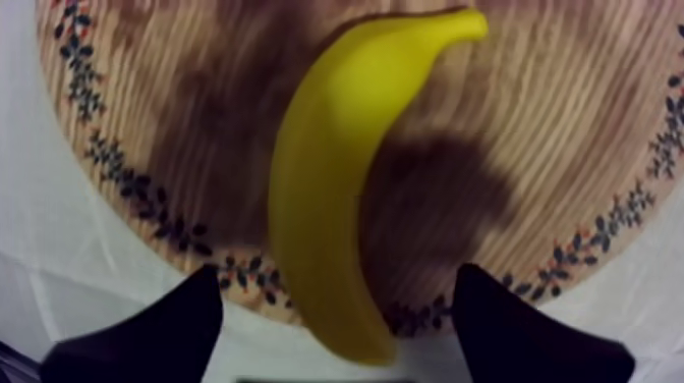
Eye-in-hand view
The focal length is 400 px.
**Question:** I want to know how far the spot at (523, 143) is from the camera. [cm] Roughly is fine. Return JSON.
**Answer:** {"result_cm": 14}

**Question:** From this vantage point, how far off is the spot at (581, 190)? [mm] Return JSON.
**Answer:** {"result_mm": 148}

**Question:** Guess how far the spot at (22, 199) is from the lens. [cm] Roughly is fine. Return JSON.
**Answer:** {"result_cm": 17}

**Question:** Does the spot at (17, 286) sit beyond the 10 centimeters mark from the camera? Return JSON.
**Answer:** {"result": true}

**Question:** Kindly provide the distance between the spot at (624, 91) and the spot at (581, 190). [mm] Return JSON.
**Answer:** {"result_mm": 47}

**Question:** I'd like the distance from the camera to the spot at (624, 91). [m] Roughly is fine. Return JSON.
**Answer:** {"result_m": 0.13}

